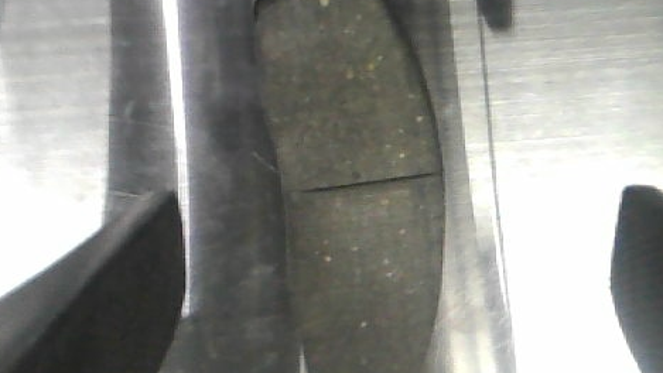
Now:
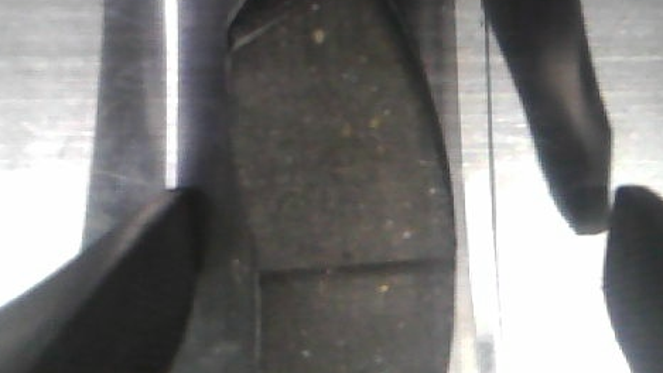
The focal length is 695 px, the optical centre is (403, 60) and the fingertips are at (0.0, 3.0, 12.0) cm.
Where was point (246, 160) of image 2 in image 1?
[274, 102]
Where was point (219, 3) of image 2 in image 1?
out of view
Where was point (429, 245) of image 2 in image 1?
[420, 163]
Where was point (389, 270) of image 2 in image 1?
[390, 186]
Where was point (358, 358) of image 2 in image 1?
[369, 260]
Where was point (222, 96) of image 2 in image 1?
[248, 58]
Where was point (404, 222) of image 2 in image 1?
[399, 145]
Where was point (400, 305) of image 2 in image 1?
[401, 215]
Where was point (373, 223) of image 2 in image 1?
[375, 148]
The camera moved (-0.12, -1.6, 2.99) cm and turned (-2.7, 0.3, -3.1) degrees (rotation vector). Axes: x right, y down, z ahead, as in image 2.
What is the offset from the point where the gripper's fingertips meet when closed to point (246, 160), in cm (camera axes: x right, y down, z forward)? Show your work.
Match in image 1: (274, 102)
Lens distortion: small
With the camera's turn undone = (274, 102) rotated by (2.7, -0.3, 3.1) degrees = (269, 62)
Shift in y = 62 - 160 = -98 px
Pixels from centre = 62 - 60 = 2 px
Depth = (focal length · move down - pixels from centre · move ahead) / shift = (695 · (-1.6) - 2 · 2.99) / (-98) = (-1112 - 5.98) / (-98) = -1117.98 / (-98) = 11.4 cm
Right of the camera = (x - centre x) · depth / focal length = (246 - 403) · 11.4 / 695 = -2.6 cm
Down from the camera = (y - centre y) · depth / focal length = (160 - 60) · 11.4 / 695 = 1.6 cm
From the fingertips = (right, down, depth) - fingertips = (-2.6, 1.6, 11.4) - (0.0, 3.0, 12.0) = (-2.6, -1.4, -0.6) cm
Between the fingers? maybe
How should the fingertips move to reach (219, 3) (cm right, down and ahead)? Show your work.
Match in image 1: out of view, so can't triangulate
Depth by eye ≈ 11.9 cm
Right of the camera = (x - centre x) · depth / focal length = (219 - 403) · 11.9 / 695 = -3.2 cm
Down from the camera = (y - centre y) · depth / focal length = (3 - 60) · 11.9 / 695 = -1.0 cm
From the fingertips = (right, down, depth) - fingertips = (-3.2, -1.0, 11.9) - (0.0, 3.0, 12.0) = (-3.2, -4.0, -0.1) cm
Between the fingers? no
